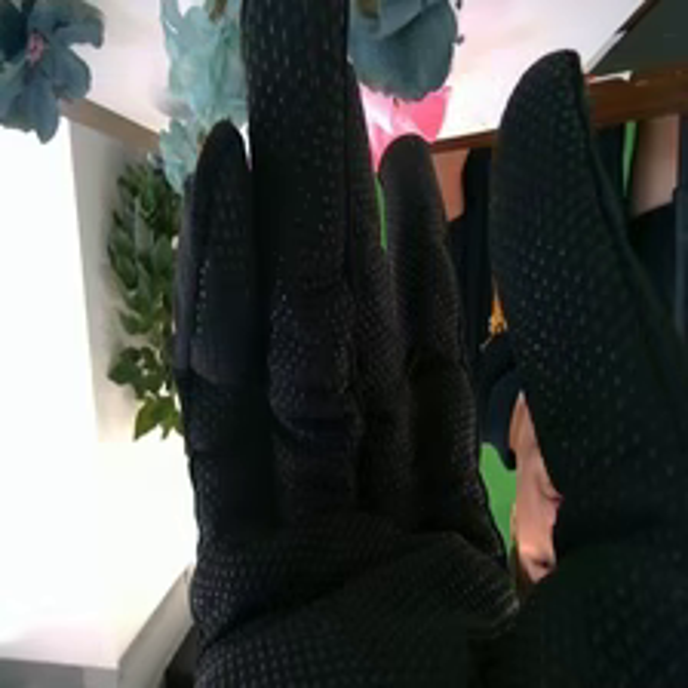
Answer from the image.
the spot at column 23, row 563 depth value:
101.0 inches.
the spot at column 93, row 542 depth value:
100.1 inches.
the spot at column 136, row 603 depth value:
113.1 inches.
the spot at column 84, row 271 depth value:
94.3 inches.
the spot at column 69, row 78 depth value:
5.9 inches.
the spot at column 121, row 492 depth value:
106.8 inches.
